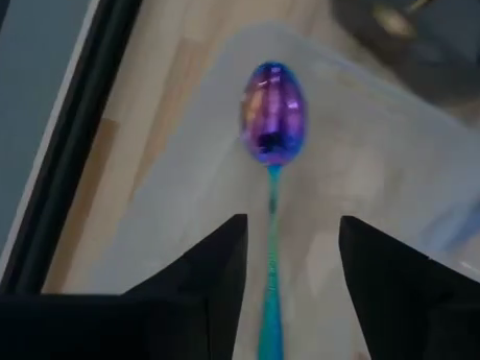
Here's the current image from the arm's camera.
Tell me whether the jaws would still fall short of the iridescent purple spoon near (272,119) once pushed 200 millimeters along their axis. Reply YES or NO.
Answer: NO
